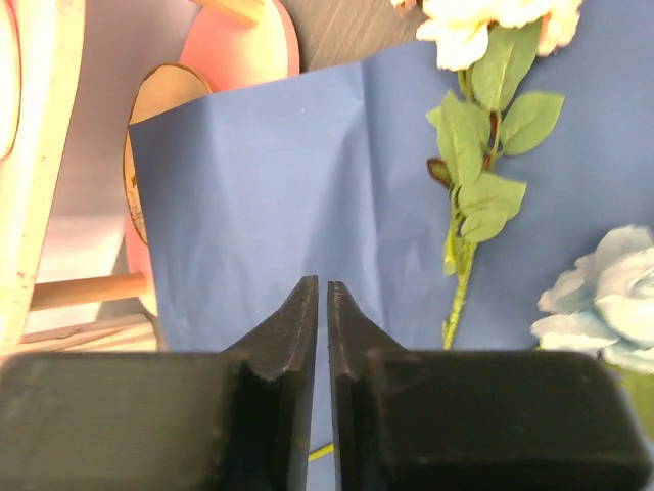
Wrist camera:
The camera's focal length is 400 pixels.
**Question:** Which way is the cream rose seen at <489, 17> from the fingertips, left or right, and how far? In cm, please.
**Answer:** right by 9.0 cm

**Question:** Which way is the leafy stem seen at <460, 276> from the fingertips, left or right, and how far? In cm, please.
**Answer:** right by 8.7 cm

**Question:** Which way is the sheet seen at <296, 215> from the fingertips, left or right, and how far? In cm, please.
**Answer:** left by 2.5 cm

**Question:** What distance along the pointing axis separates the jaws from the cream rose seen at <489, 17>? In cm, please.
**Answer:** about 15.2 cm

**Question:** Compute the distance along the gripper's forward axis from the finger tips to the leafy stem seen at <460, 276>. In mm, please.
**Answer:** about 68 mm

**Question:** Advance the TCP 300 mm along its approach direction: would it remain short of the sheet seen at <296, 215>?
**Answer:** no

